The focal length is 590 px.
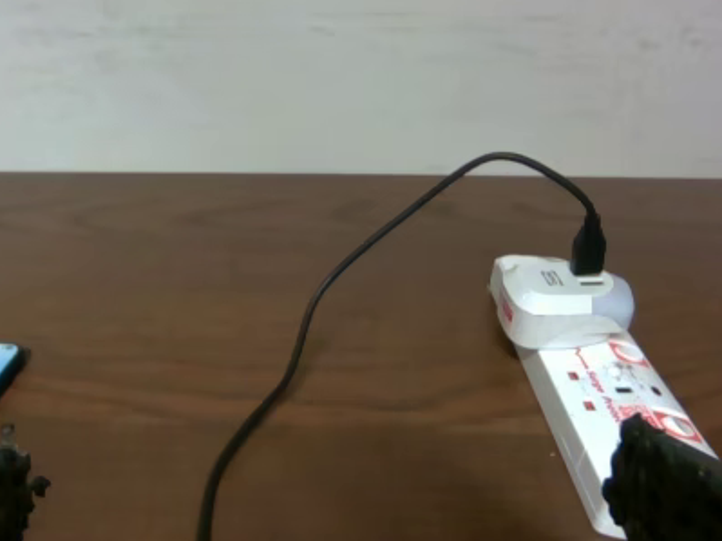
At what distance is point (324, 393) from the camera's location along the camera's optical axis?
13.26 inches

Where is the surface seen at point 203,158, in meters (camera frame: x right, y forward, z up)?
(-0.162, 0.592, 0.115)

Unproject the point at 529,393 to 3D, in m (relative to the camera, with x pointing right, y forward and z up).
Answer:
(0.095, 0.346, -0.071)

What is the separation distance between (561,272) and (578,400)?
7.5cm

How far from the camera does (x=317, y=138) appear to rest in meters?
0.586

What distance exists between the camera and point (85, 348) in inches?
14.01

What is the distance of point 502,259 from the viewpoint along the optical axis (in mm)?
395

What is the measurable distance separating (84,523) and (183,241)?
26.4 cm

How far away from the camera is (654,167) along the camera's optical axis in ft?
2.022

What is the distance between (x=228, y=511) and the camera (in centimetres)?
26.6

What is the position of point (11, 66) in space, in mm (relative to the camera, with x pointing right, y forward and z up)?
(-338, 536, 199)

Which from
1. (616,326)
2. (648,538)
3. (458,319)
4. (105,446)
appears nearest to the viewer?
(648,538)

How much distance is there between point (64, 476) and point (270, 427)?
0.347 feet

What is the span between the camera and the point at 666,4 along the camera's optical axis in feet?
1.767

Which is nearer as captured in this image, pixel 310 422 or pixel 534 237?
pixel 310 422

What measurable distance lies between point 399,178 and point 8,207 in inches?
14.86

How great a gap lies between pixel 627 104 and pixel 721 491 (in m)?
0.578

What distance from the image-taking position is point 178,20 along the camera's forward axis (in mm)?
524

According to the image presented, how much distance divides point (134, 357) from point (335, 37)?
0.346 meters

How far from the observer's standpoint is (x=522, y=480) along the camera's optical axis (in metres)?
0.294

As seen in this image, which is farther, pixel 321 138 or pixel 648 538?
pixel 321 138

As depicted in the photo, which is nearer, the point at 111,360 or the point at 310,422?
the point at 310,422

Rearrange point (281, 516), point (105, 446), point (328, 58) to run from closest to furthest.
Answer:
1. point (281, 516)
2. point (105, 446)
3. point (328, 58)
